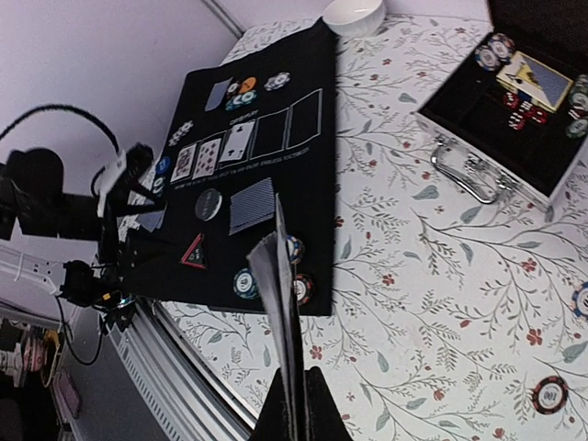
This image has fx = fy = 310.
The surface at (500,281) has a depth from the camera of 277 millimetres.
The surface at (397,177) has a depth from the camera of 386 millimetres.
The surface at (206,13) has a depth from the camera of 735 millimetres.
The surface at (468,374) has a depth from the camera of 259 millimetres.
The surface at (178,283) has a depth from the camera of 524 millimetres.
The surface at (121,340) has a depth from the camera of 566 millimetres.
